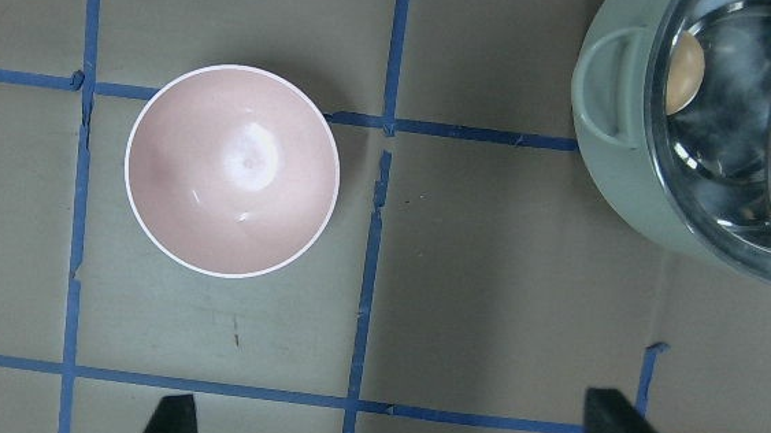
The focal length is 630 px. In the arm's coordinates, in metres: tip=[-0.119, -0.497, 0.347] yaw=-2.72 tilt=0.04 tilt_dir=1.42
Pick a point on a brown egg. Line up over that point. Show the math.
Brown egg: pixel (686, 59)
Where the gripper would land: (361, 192)
Error right in the picture ≈ 0.212 m
Error up in the picture ≈ 0.099 m
Picture right, in the arm's axes = (cos(yaw), sin(yaw)) = (cos(-2.72), sin(-2.72)) = (-0.912, -0.409)
Picture up, in the arm's axes = (-sin(yaw), cos(yaw)) = (0.409, -0.912)
Move = error right * picture right + error up * picture up = 0.212 * (-0.912, -0.409) + 0.099 * (0.409, -0.912) = (-0.153, -0.177) m
New position = tip + move = (-0.119, -0.497) + (-0.153, -0.177) = (-0.272, -0.674) m
Distance to move = sqrt((-0.153)^2 + (-0.177)^2) = 0.234 m
Lined up before moving (within 0.02 m)? 0.234 >= 0.02, so no
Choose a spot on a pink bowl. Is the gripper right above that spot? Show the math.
Pink bowl: pixel (233, 158)
Where the gripper would land: (361, 192)
Error right in the picture ≈ -0.101 m
Error up in the picture ≈ 0.029 m
Picture right, in the arm's axes = (cos(yaw), sin(yaw)) = (cos(-2.72), sin(-2.72)) = (-0.912, -0.409)
Picture up, in the arm's axes = (-sin(yaw), cos(yaw)) = (0.409, -0.912)
Move = error right * picture right + error up * picture up = -0.101 * (-0.912, -0.409) + 0.029 * (0.409, -0.912) = (0.104, 0.015) m
New position = tip + move = (-0.119, -0.497) + (0.104, 0.015) = (-0.015, -0.482) m
Distance to move = sqrt(0.104^2 + 0.015^2) = 0.105 m
Lined up (within 0.02 m)? 0.105 >= 0.02, so no
